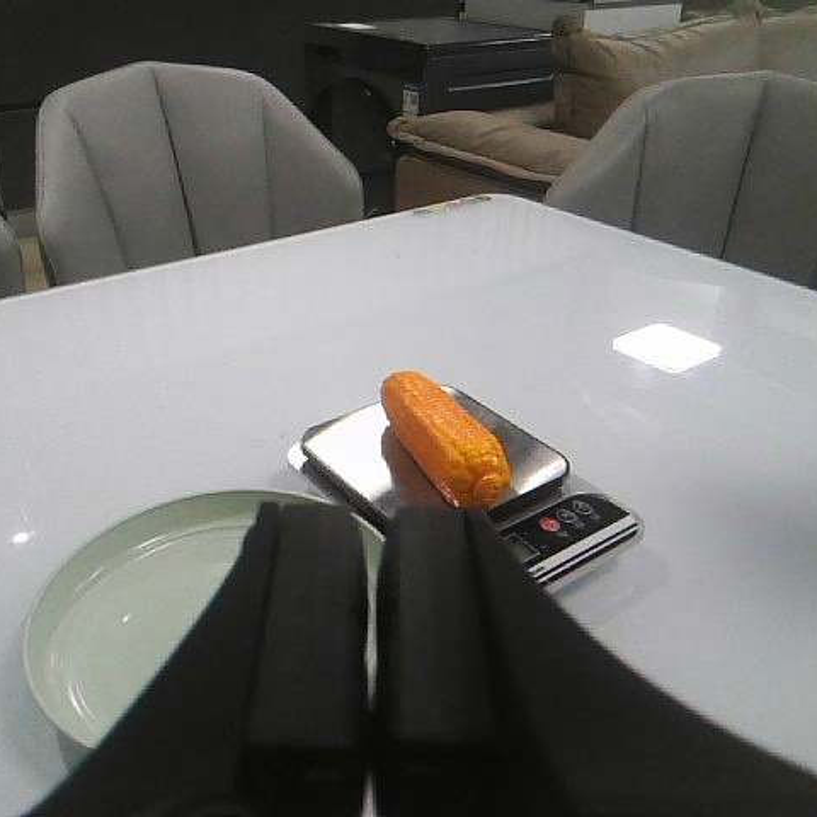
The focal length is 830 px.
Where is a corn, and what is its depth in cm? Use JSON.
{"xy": [445, 438], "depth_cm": 49.5}
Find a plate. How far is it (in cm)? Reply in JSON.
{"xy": [135, 596], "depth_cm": 46.6}
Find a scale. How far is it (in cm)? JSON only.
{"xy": [348, 453], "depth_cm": 54.5}
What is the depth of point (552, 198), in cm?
115.8
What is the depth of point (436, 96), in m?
2.086
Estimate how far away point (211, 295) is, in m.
0.875
